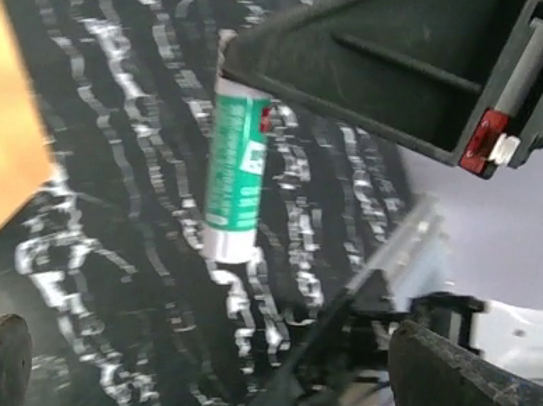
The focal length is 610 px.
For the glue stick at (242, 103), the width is 1.9 cm.
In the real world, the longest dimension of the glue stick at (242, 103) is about 6.3 cm.
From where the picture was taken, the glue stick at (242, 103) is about 20.4 cm away.
